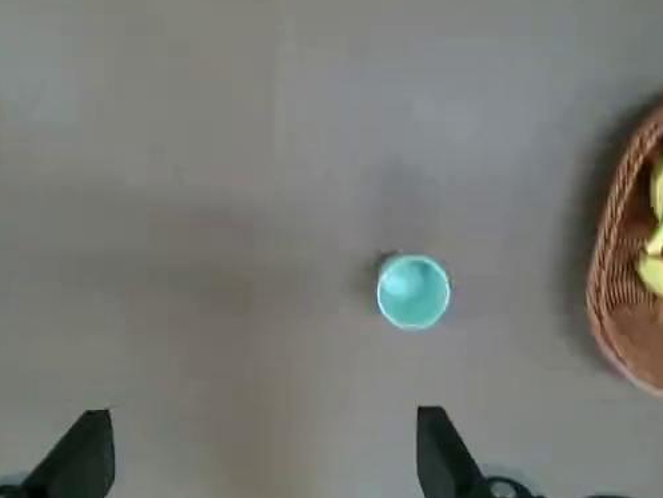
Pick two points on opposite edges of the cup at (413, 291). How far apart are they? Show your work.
Actual size ~ 8.6 cm
Opposite edges: (376, 291), (451, 291)
Apparent size = 451 - 376 = 75 px
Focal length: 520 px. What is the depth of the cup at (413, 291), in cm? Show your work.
Depth = focal length * actual size / apparent size = 520 * 8.6 / 75 = 59.6 cm
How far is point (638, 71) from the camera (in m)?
0.58
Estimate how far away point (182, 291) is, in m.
0.65
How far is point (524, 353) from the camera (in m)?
0.63
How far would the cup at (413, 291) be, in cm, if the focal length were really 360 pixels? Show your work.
Depth = focal length * actual size / apparent size = 360 * 8.6 / 75 = 41.3 cm
